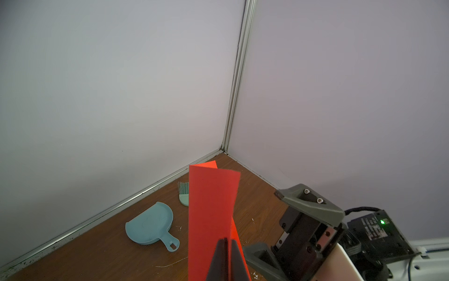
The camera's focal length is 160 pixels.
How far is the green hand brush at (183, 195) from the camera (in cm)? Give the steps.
Physical span ~ 9.1 cm
Edges: (183, 182), (183, 204)
Span in the image = 204 - 182 = 22 px
Distance from the camera = focal length * physical span / span in the image = 160 * 9.1 / 22 = 66.2 cm
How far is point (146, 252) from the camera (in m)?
0.49
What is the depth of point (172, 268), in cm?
46.6
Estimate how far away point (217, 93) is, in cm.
71.1
